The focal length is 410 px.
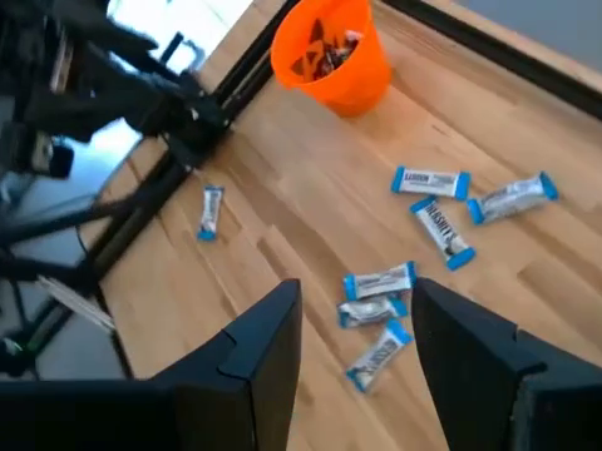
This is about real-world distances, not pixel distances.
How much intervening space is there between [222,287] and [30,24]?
1.389 feet

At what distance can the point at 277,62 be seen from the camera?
56.0cm

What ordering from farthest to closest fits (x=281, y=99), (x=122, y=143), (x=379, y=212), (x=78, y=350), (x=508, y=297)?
(x=122, y=143)
(x=78, y=350)
(x=281, y=99)
(x=379, y=212)
(x=508, y=297)

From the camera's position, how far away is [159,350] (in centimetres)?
68.9

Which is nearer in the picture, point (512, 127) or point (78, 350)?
point (512, 127)

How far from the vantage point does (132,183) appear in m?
0.86

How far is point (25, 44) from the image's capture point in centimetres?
32.4

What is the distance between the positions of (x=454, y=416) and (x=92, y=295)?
2.866 ft

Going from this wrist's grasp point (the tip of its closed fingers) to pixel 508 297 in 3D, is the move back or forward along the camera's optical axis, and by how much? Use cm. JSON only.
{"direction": "forward", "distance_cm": 31.7}

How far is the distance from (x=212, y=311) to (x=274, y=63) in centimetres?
38.2

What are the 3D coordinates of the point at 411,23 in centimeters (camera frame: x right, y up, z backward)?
(16.4, 29.8, -58.6)

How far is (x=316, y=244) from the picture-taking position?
0.58m

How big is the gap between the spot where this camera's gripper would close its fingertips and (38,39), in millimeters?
350

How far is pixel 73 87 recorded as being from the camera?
0.34 metres

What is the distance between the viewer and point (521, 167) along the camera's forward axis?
1.482 ft

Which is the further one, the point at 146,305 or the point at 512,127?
the point at 146,305

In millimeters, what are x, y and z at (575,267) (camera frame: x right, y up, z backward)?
(281, -43, -398)

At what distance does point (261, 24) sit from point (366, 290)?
0.55 meters

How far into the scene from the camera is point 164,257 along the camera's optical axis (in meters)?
0.74

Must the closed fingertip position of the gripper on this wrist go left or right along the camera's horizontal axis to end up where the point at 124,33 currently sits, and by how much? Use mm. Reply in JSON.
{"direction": "left", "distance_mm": 154}

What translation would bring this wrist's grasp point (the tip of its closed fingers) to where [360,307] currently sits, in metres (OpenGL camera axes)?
(0.057, -0.082, -0.388)

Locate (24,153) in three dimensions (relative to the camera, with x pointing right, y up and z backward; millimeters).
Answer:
(-211, 55, -321)

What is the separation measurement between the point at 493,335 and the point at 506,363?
1.0 centimetres

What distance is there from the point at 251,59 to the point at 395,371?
1.894 feet

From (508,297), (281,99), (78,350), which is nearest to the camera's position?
(508,297)

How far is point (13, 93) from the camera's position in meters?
0.33
